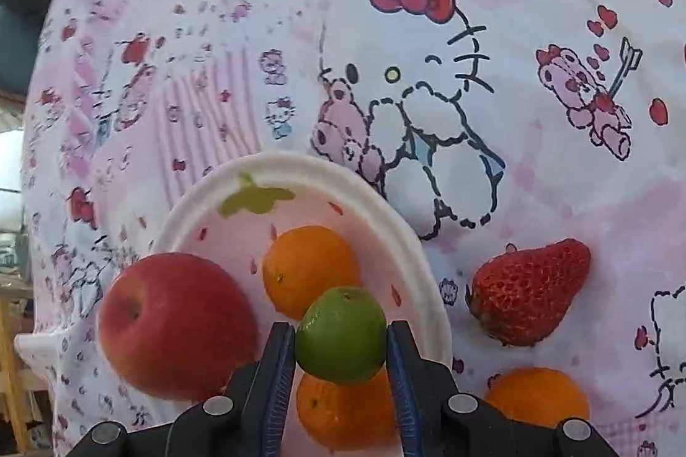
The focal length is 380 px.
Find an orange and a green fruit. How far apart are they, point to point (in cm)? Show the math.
Orange: pixel (309, 259), depth ≈ 15.8 cm
Green fruit: pixel (343, 329), depth ≈ 10.8 cm
Difference across the image ≈ 2.2 cm
Depth difference = 15.8 - 10.8 = 5.0 cm
Distance = sqrt(difference across the image^2 + depth difference^2) = sqrt(2.2^2 + 5.0^2) = 5.5 cm
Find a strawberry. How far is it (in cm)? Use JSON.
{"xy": [522, 293], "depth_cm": 11.2}
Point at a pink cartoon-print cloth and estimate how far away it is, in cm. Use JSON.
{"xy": [546, 33], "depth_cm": 12.3}
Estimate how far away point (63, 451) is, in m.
0.261
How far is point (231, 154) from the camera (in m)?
0.209
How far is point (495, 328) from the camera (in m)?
0.117
